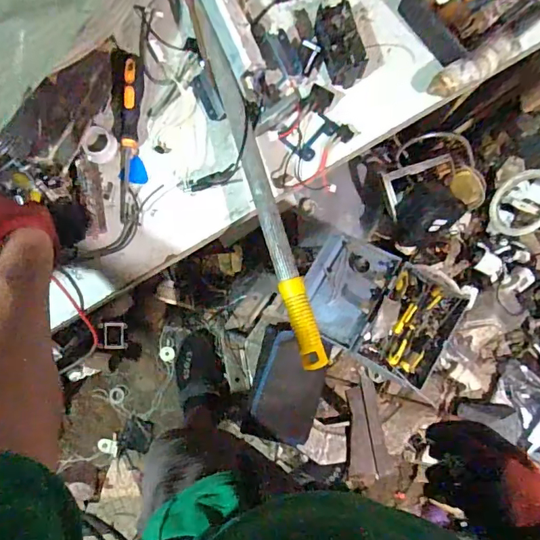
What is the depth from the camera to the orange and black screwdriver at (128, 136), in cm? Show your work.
Opposite edges: (123, 50), (127, 221)
Actual size across the line of sight ≈ 21.6 cm
Size in the image = √((127 - 123)² + (221 - 50)²) = 171 px
Focal length ≈ 460 px
Distance = focal length × actual size / size in the image = 460 × 21.6 / 171 = 58.1 cm
